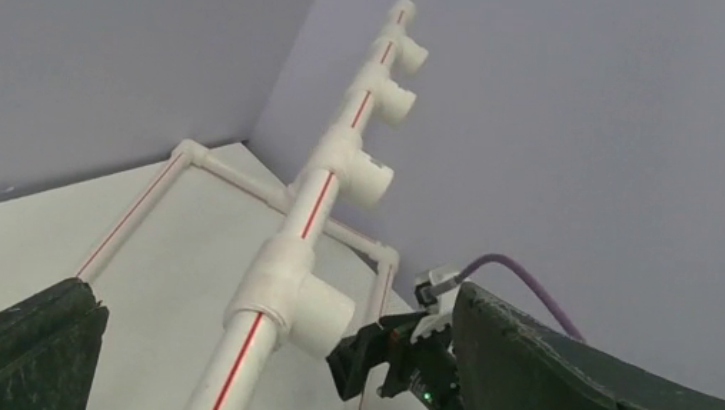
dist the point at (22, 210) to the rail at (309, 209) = 0.56 m
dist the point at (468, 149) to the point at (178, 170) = 0.45 m
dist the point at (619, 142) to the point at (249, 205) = 0.54 m
